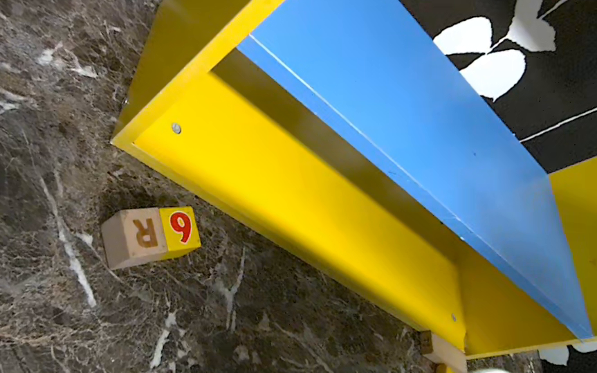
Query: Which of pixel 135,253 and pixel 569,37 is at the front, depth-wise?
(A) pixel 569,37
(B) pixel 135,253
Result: (B)
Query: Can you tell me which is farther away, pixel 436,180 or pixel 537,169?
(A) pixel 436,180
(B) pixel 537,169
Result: (B)
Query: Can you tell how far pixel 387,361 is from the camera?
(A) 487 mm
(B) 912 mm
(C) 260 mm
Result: (A)
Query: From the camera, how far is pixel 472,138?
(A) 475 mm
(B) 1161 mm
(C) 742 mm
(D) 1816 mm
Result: (A)
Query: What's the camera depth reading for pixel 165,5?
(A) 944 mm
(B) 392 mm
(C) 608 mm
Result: (B)
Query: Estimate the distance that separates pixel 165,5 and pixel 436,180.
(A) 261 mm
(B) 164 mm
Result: (A)
